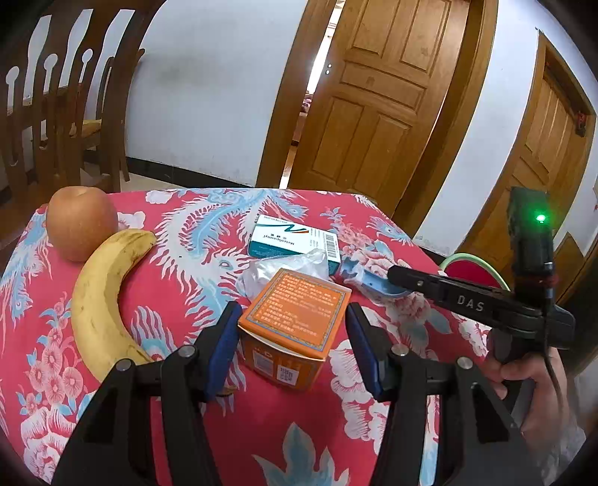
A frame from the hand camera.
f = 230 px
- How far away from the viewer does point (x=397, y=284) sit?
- approximately 0.200 meters
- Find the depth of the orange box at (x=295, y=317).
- approximately 0.102 meters
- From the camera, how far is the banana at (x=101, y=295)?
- approximately 0.104 meters
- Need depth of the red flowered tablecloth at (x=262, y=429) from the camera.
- approximately 0.103 meters
